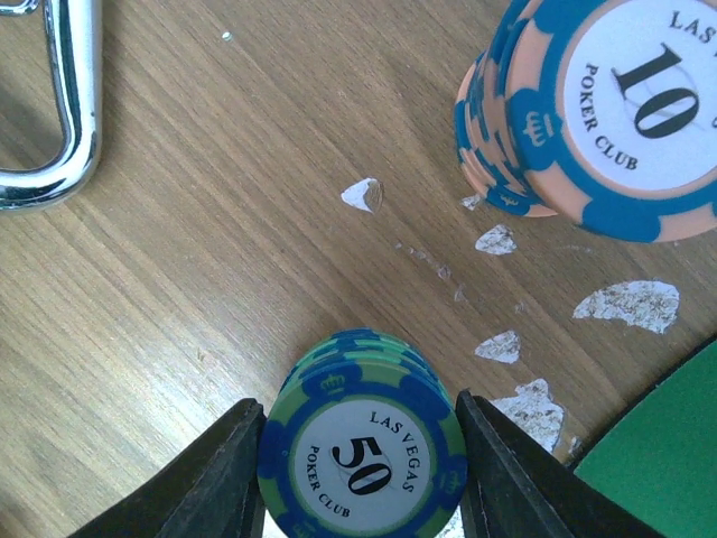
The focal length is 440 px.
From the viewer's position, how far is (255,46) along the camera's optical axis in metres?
0.11

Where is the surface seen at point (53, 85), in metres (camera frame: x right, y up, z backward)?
(-0.070, 0.042, -0.098)

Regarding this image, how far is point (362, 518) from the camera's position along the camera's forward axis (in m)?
0.08

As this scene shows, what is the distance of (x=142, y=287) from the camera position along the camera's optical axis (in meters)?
0.11

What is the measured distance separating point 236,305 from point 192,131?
4.4 centimetres

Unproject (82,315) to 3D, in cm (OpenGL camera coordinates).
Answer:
(-7.1, -1.1, -11.1)

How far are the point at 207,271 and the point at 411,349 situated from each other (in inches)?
2.12

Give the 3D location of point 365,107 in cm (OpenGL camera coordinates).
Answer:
(0.1, 4.0, -10.7)

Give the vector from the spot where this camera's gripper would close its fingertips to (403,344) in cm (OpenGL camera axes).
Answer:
(1.0, 1.5, -0.9)

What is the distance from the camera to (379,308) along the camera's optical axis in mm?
111

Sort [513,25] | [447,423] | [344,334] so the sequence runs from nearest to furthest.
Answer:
[513,25] → [447,423] → [344,334]

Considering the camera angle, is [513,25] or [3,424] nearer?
[513,25]

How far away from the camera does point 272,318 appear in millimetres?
111

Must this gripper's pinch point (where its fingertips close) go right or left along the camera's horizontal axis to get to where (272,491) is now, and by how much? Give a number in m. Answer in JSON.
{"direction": "left", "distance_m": 0.017}

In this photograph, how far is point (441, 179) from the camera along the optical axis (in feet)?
0.36

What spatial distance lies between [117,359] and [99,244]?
0.03 meters

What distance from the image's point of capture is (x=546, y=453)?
2.64 inches

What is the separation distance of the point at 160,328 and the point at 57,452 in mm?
43

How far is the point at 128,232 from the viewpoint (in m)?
0.11

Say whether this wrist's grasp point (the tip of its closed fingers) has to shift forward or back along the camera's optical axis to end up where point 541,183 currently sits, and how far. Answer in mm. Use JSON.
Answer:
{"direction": "back", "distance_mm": 37}

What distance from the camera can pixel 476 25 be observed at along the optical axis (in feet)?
0.35

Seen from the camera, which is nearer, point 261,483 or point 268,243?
point 261,483

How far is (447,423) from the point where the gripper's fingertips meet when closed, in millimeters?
22

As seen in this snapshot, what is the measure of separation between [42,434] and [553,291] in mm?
137

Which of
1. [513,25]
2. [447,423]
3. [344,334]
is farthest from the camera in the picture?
[344,334]

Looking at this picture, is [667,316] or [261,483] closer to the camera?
[261,483]

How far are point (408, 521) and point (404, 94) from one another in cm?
9.4
